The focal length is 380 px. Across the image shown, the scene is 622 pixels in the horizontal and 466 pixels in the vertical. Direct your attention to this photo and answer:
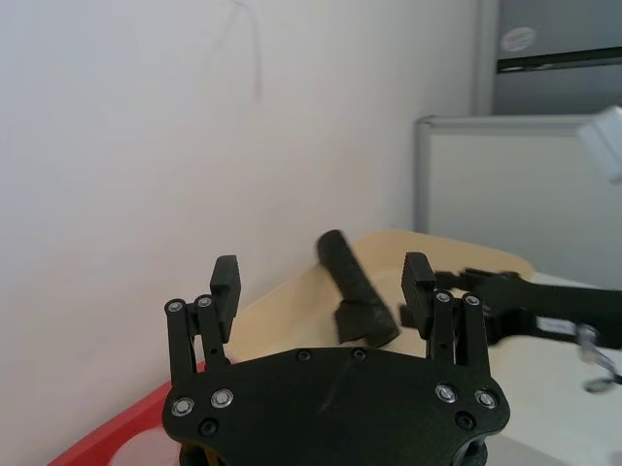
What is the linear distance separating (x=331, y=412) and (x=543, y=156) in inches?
28.31

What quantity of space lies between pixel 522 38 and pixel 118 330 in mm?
978

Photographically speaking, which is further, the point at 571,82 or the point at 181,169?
the point at 571,82

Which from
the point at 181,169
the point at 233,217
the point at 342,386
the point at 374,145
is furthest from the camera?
the point at 374,145

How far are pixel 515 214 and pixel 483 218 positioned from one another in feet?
0.197

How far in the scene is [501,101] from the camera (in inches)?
35.95

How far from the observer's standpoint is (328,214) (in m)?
0.624

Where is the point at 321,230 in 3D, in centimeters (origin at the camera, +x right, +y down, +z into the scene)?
(1.8, -0.6, 62.0)

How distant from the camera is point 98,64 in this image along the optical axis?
327 millimetres

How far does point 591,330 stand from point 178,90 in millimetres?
404

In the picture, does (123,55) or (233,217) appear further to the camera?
(233,217)

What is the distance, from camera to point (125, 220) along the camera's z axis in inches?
15.45

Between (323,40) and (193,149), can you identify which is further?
(323,40)

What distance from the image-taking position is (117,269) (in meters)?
0.396

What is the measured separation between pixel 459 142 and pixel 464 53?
0.823 feet

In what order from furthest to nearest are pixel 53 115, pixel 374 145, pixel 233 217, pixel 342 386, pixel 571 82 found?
pixel 571 82, pixel 374 145, pixel 233 217, pixel 53 115, pixel 342 386

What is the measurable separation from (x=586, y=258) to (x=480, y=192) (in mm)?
217

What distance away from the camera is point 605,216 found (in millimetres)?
642

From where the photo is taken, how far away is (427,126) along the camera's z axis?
759mm

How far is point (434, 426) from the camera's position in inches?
3.79

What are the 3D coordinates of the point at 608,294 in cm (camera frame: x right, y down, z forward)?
(20.5, 4.2, 26.0)

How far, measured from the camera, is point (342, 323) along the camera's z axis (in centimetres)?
46.4

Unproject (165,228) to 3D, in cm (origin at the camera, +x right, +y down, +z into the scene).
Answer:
(-16.2, -0.6, 43.0)
